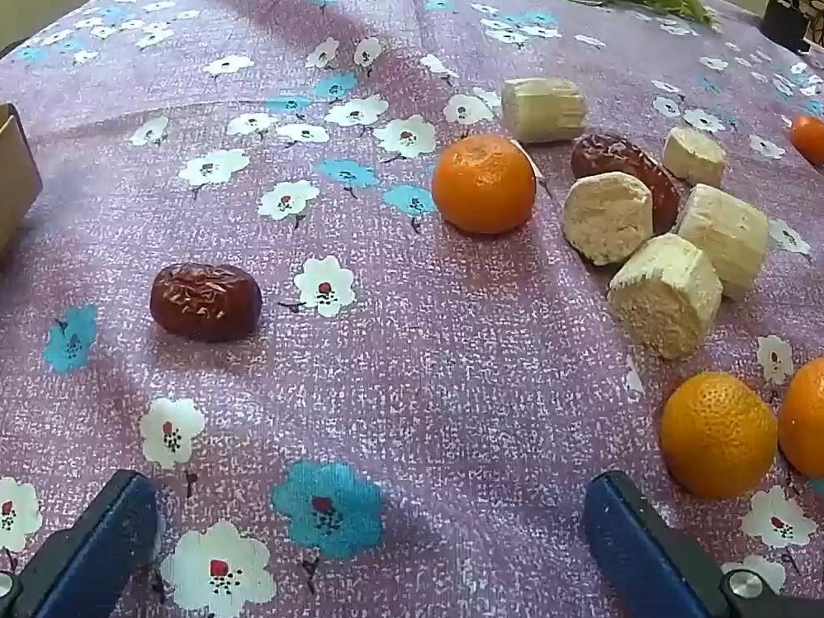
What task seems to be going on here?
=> Picking up food items from a table
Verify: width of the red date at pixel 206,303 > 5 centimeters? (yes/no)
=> no
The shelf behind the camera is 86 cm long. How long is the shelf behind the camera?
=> 86 cm
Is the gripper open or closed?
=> The gripper is open, with its two fingers spread apart.
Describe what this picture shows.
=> A gripper is held over a purple flowered tablecloth with small oranges, reddish-brown dried dates and pale, cut cylindrical pieces scattered on it.
